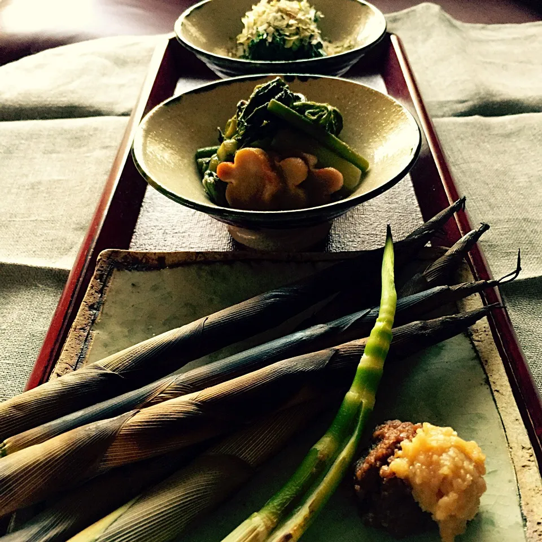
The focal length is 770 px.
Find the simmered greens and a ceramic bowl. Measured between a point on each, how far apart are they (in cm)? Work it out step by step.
Simmered greens: pixel (276, 157), depth ~ 34.3 cm
Ceramic bowl: pixel (215, 108), depth ~ 39.4 cm
Gap in the image plane ~ 4.5 cm
Depth gap = 39.4 - 34.3 = 5.1 cm
Straight-line distance = sqrt(gap in the image plane**2 + depth gap**2) = sqrt(4.5**2 + 5.1**2) = 6.8 cm
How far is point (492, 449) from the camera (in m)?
0.277
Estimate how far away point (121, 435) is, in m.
0.264
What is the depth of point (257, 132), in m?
0.348
